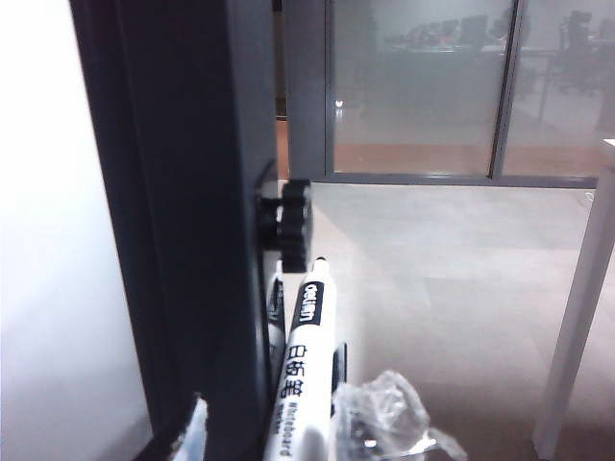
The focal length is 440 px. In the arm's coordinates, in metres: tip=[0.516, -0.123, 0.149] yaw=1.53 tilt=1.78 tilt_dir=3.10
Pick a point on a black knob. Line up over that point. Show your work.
Black knob: at (289, 224)
Spot straight below the gripper: (272, 399)
Error right in the picture ≈ 0.004 m
Error up in the picture ≈ 0.010 m
Picture right, in the arm's axes = (cos(yaw), sin(yaw)) = (cos(1.53), sin(1.53)) = (0.041, 0.999)
Picture up, in the arm's axes = (-sin(yaw), cos(yaw)) = (-0.999, 0.041)
Move = error right * picture right + error up * picture up = 0.004 * (0.041, 0.999) + 0.010 * (-0.999, 0.041) = (-0.010, 0.004) m
Goal = tip + move = (0.516, -0.123) + (-0.010, 0.004) = (0.506, -0.119) m
Distance to move = sqrt((-0.010)^2 + 0.004^2) = 0.011 m
Lined up before moving (within 0.02 m)? 0.011 < 0.02, so yes
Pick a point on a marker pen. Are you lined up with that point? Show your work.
Marker pen: at (306, 356)
Spot straight below the gripper: (272, 399)
Error right in the picture ≈ 0.006 m
Error up in the picture ≈ 0.023 m
Picture right, in the arm's axes = (cos(yaw), sin(yaw)) = (cos(1.53), sin(1.53)) = (0.041, 0.999)
Picture up, in the arm's axes = (-sin(yaw), cos(yaw)) = (-0.999, 0.041)
Move = error right * picture right + error up * picture up = 0.006 * (0.041, 0.999) + 0.023 * (-0.999, 0.041) = (-0.023, 0.007) m
Goal = tip + move = (0.516, -0.123) + (-0.023, 0.007) = (0.493, -0.116) m
Distance to move = sqrt((-0.023)^2 + 0.007^2) = 0.024 m
Lined up (within 0.02 m)? 0.024 >= 0.02, so no
